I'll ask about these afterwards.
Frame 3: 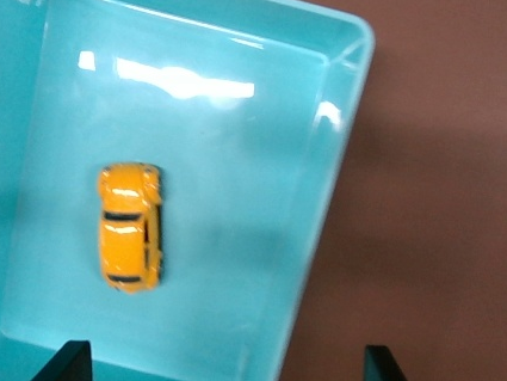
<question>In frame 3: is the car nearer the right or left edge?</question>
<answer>left</answer>
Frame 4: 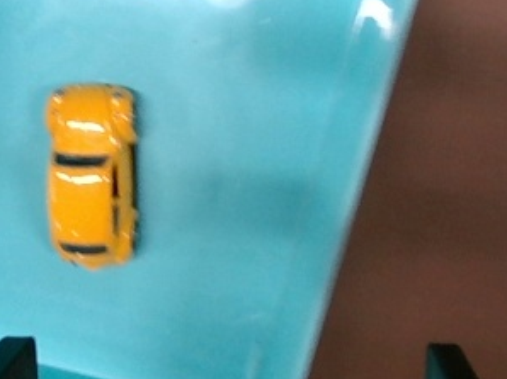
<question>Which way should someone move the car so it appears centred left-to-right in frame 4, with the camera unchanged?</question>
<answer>right</answer>
